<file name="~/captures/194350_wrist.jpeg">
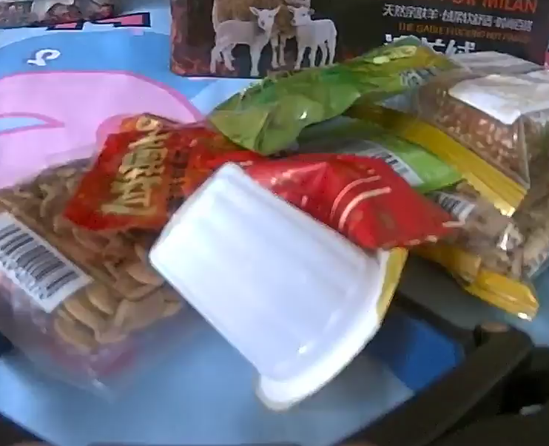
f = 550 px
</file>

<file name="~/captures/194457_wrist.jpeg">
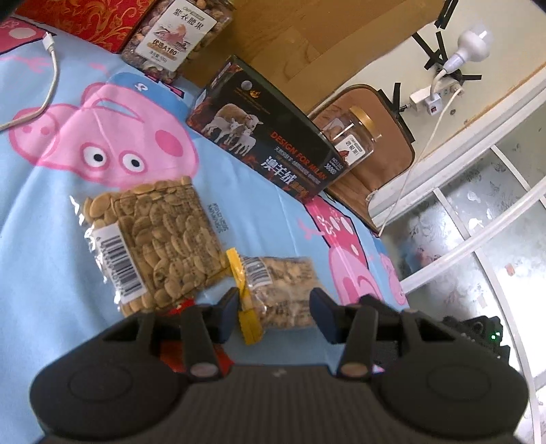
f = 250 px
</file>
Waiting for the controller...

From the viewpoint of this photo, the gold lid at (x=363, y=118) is 440 millimeters away.
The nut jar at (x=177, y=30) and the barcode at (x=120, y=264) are 273 millimeters apart.
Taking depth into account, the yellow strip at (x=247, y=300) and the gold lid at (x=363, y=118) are 437 millimeters apart.
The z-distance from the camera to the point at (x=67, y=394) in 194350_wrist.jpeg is 124 millimeters.
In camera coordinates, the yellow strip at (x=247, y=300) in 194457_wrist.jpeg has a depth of 141 millimeters.
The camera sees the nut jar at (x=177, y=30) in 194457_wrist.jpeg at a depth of 205 millimeters.
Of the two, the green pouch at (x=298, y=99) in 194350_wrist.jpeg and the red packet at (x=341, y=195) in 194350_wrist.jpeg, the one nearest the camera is the red packet.
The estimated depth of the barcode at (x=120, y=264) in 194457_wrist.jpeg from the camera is 101 millimeters.
